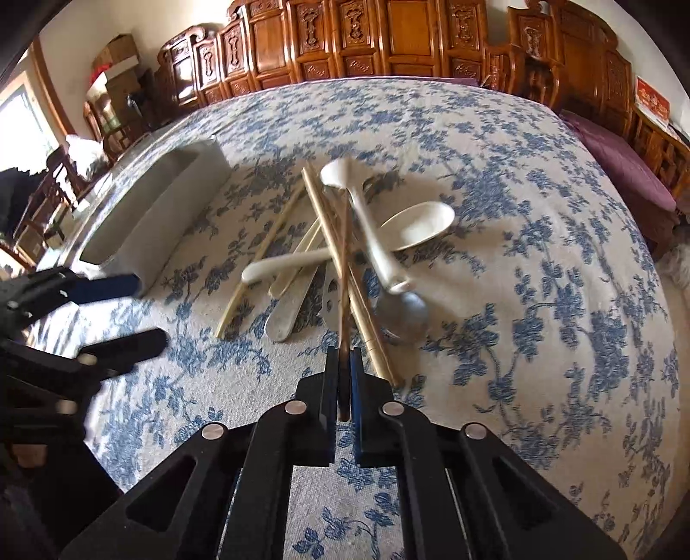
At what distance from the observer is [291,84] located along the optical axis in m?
1.045

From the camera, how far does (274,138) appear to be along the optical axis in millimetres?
339

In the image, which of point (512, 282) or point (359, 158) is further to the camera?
point (359, 158)

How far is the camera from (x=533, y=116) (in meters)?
0.320

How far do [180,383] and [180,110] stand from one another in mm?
2012

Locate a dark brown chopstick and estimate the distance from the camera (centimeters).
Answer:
[344, 276], 16.2 centimeters

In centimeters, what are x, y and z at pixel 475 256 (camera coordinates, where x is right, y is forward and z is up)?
(9.5, 17.3, 2.4)

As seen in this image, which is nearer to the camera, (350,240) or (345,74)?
(350,240)

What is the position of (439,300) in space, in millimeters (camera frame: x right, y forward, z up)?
(60, 159, -6)

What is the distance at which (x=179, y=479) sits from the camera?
0.159 ft

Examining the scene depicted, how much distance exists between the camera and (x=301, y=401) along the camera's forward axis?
0.086 metres

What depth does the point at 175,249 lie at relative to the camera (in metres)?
0.233

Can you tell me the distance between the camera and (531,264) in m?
0.161

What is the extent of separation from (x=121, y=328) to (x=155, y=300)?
2.04 inches

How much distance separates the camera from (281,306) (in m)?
0.172

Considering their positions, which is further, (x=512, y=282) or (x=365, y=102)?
(x=365, y=102)

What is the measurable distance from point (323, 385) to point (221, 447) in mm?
44

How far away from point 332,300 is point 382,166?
16.0 cm
